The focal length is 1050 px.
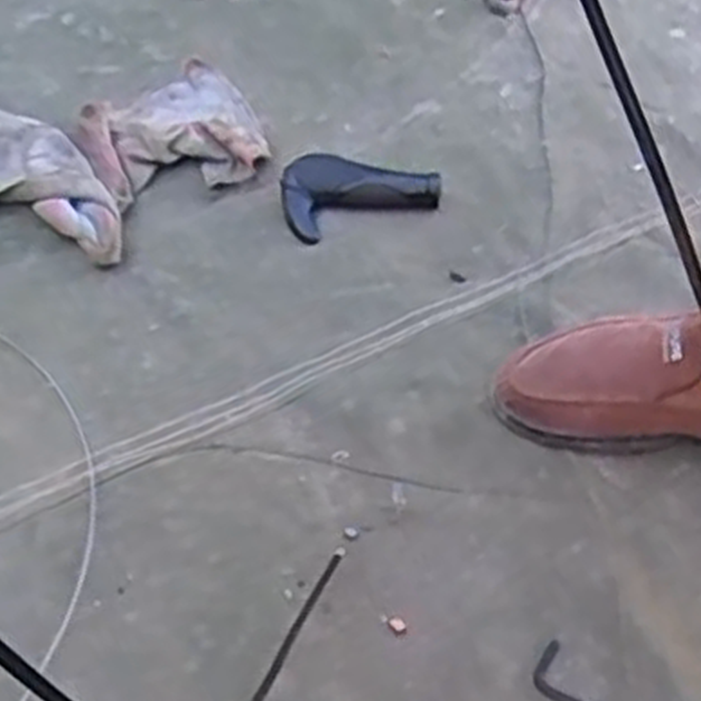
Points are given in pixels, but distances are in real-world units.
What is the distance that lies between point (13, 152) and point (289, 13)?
296 mm

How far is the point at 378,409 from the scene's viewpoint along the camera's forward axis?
72.0 centimetres

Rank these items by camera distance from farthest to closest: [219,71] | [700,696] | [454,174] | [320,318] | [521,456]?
1. [219,71]
2. [454,174]
3. [320,318]
4. [521,456]
5. [700,696]

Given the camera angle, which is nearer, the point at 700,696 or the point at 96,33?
the point at 700,696

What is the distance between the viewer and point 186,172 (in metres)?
0.89

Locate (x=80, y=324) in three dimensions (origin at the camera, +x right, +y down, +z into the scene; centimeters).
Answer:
(-19.4, -1.7, 80.7)

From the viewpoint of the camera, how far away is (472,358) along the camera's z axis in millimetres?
741

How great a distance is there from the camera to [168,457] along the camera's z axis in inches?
28.19

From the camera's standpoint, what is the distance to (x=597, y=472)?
67.8cm

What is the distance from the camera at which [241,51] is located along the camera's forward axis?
3.270 feet

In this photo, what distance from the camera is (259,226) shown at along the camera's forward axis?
84.9 cm

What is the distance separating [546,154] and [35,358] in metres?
0.43

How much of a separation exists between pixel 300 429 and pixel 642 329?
24.0 centimetres

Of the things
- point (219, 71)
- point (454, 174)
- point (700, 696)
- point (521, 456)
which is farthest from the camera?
point (219, 71)

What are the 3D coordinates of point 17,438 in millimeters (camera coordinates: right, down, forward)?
(-218, 61, 733)

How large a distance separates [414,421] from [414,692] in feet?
0.64

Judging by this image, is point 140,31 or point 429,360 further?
point 140,31

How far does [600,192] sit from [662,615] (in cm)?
37.8

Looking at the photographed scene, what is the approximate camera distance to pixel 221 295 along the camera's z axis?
81.5cm

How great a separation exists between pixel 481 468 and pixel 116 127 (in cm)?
44.8

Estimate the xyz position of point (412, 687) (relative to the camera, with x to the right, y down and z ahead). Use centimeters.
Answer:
(3.6, 19.3, 58.7)

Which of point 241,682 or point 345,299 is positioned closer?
point 241,682

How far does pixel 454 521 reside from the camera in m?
0.66
